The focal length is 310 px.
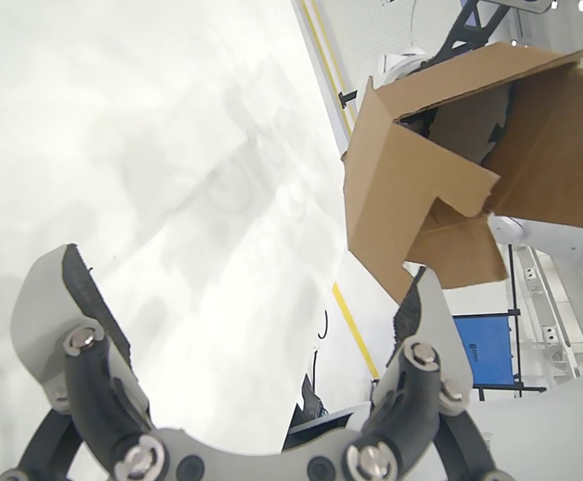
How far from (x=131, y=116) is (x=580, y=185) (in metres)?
0.269

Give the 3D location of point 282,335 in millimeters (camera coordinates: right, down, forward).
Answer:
(-11, 120, 379)

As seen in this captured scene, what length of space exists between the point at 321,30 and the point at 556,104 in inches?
124.21

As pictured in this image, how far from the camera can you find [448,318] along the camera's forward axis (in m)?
0.100

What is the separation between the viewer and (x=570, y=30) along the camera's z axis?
463.3 cm

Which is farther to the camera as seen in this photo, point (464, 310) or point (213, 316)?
point (464, 310)

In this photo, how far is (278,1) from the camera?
0.522 m

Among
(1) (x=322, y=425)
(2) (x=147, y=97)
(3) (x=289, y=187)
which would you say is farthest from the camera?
(1) (x=322, y=425)

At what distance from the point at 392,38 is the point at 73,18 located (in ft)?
9.756

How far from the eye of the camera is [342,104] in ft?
9.722

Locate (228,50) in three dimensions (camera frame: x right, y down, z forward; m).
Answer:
(-0.075, -0.227, 0.362)

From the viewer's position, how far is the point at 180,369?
228 millimetres

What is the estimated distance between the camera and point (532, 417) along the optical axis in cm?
37.6

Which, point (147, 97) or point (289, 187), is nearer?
point (147, 97)

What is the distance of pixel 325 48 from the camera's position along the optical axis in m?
2.806

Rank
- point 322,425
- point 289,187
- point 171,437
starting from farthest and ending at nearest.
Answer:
point 322,425 → point 289,187 → point 171,437

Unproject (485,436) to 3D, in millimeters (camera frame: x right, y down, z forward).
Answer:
(249, 249, 387)

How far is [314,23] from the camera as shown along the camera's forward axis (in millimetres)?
2714

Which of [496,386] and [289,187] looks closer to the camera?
[289,187]

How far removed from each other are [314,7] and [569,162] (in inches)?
125.80

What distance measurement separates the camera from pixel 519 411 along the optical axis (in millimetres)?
393

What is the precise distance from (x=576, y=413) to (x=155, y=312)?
471mm

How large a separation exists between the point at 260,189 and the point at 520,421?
17.13 inches
